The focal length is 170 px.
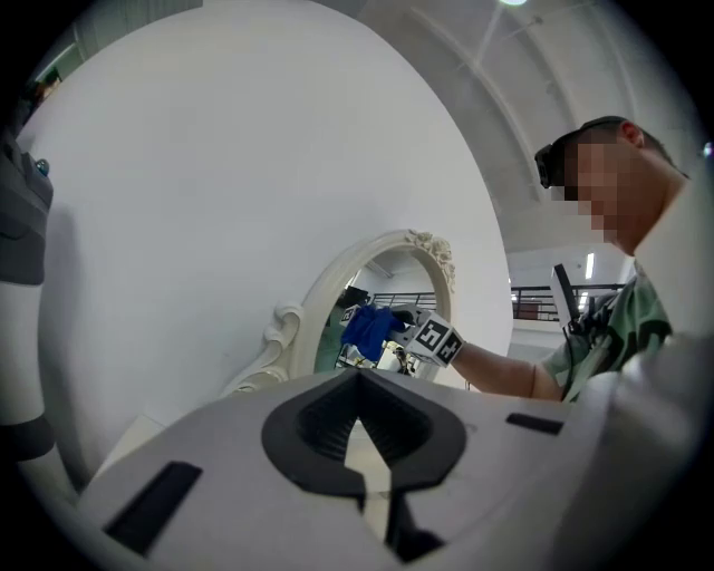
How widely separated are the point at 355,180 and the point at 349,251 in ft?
0.699

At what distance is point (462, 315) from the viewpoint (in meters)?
0.678

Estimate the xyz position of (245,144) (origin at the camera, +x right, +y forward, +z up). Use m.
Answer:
(-0.258, 0.280, 0.329)

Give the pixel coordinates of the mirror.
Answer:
[384,273]

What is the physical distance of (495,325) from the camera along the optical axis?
1.004 meters

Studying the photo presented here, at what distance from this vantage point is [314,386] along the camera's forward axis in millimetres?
81

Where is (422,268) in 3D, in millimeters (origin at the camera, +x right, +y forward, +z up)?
(228, 567, 61)

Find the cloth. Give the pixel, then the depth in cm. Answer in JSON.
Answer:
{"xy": [368, 329], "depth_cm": 39.7}

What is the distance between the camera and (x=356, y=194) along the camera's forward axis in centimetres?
42.0

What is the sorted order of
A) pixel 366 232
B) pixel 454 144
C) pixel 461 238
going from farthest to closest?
pixel 454 144 > pixel 461 238 > pixel 366 232

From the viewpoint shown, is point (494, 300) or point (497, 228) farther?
point (497, 228)

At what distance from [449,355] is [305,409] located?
30.0cm

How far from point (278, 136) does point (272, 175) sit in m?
0.126

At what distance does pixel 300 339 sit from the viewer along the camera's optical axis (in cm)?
31.0

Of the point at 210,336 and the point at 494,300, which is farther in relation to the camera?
the point at 494,300

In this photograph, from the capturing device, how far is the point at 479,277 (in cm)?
80.7

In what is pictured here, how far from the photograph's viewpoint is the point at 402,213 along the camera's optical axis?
0.502m

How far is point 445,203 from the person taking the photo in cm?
65.4

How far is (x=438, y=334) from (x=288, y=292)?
0.997 ft
